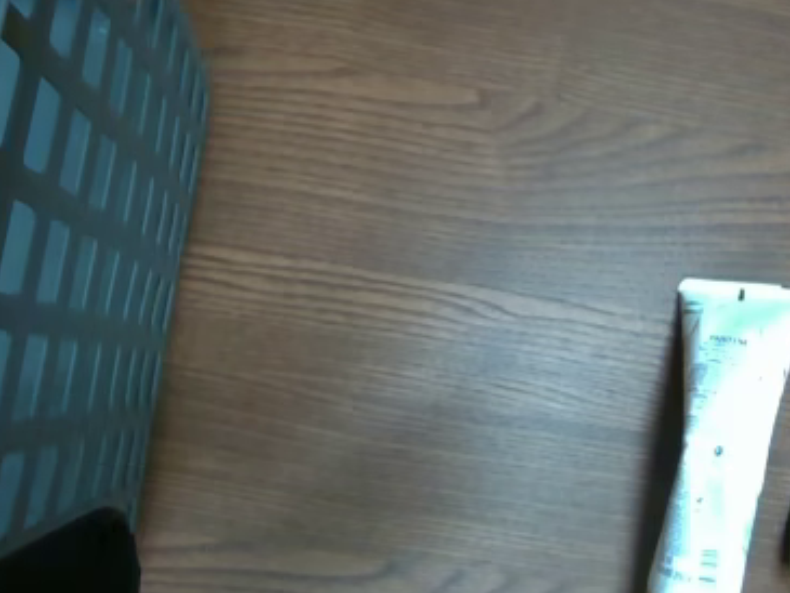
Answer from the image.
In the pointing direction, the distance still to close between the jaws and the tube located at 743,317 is 28.2 cm.
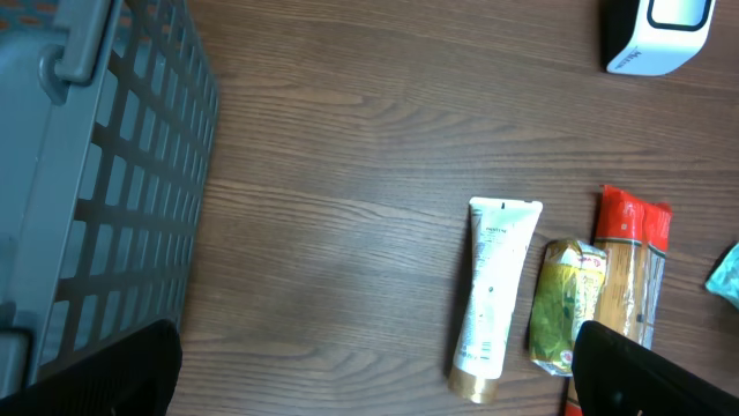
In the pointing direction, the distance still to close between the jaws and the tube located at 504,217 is 28.2 cm.
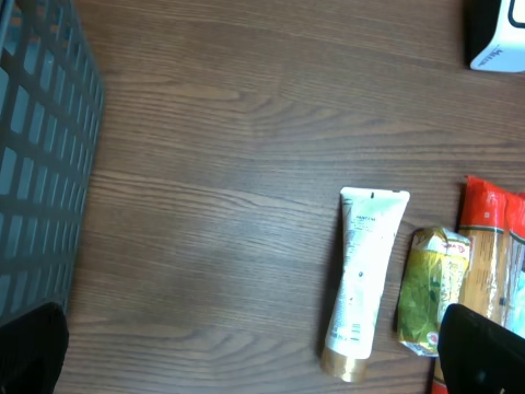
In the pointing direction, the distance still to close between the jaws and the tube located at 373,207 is 28.1 cm.
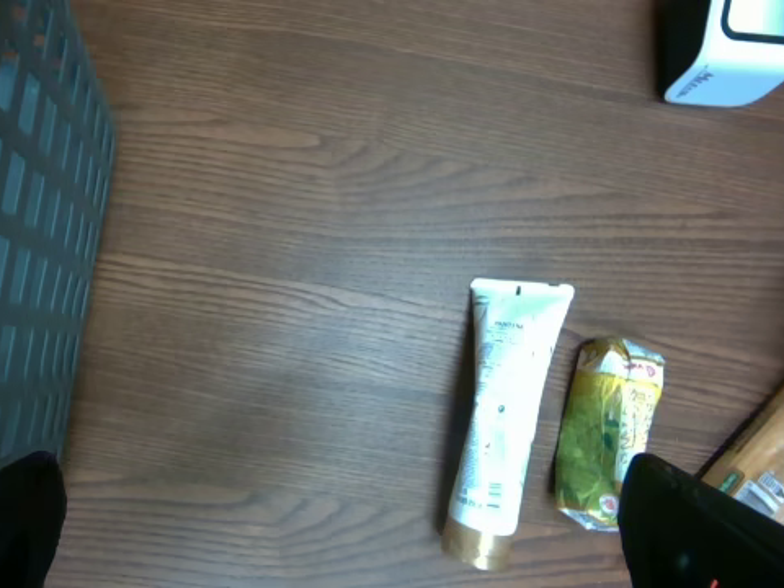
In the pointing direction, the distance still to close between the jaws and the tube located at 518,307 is 28.2 cm.
